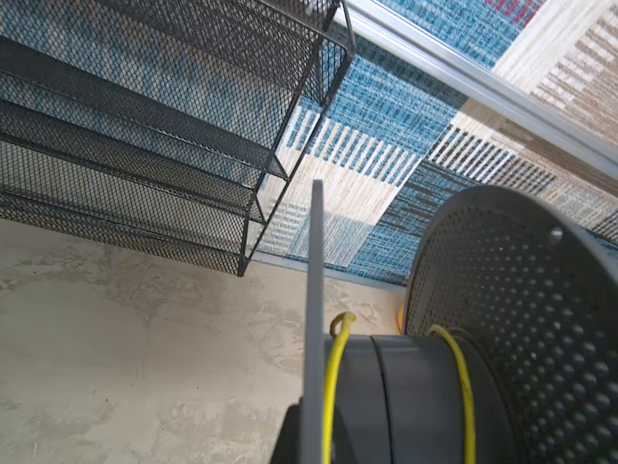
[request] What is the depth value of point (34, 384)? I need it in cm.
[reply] ~34.8 cm
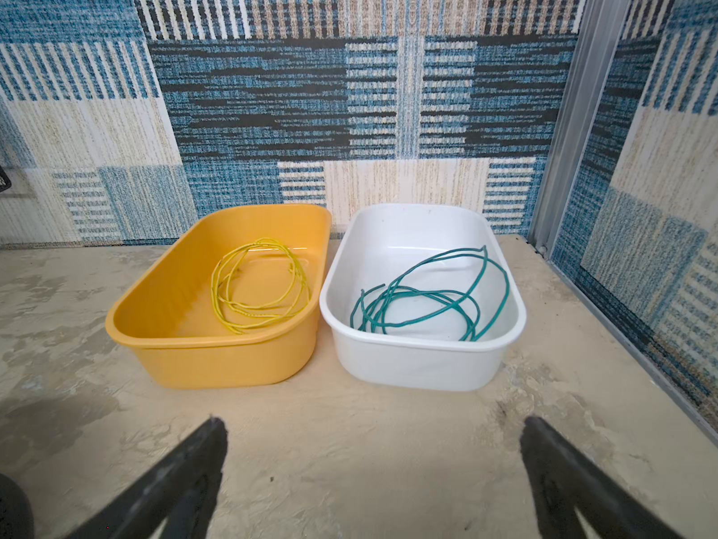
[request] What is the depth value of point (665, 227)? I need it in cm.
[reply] ~29.6 cm
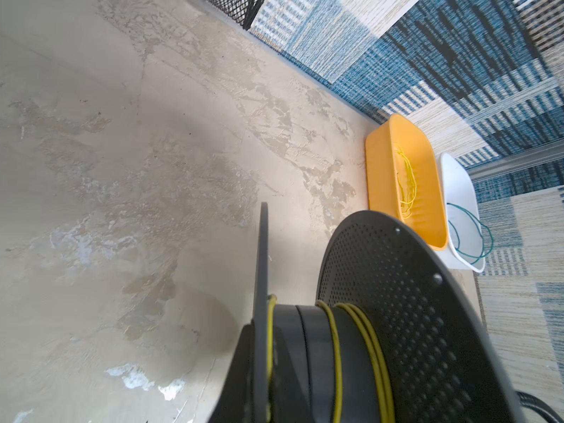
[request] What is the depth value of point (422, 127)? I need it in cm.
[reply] ~62.9 cm
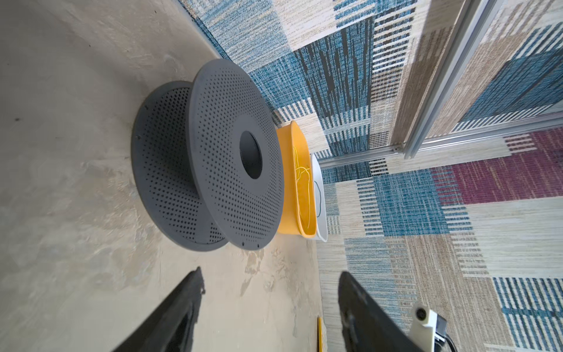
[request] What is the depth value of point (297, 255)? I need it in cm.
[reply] ~53.6 cm
